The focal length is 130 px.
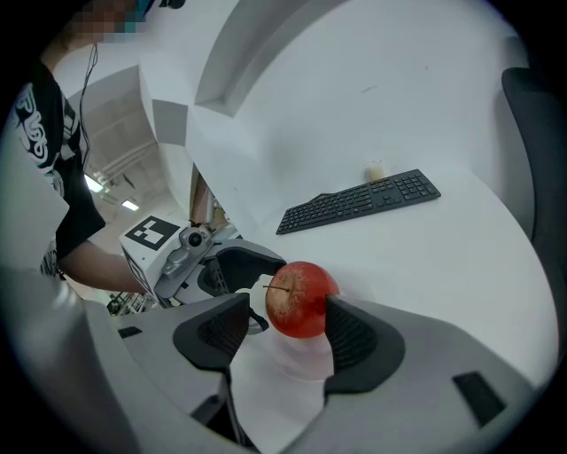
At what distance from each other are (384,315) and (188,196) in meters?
2.801

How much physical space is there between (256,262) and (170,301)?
4.51 inches

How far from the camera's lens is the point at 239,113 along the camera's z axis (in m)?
0.544

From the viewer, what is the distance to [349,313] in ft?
0.206

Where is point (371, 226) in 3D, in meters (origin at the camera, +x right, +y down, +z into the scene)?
(0.180, -0.003, 0.251)

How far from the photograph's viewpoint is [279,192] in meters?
0.744

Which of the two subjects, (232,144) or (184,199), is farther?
(184,199)

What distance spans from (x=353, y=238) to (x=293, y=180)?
0.457 m

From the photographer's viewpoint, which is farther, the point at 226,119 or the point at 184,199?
the point at 184,199

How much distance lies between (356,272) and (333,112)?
18.26 inches

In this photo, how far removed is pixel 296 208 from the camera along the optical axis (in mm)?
476

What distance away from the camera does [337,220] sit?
12.64 inches

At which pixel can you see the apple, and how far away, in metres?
(301,300), 0.100 metres

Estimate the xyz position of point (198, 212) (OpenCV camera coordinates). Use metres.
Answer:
(-2.124, -0.387, 2.956)

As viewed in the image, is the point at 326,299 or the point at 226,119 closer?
the point at 326,299

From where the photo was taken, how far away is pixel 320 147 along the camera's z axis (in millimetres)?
444

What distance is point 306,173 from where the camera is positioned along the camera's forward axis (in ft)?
1.818

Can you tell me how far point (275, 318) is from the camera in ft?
0.344
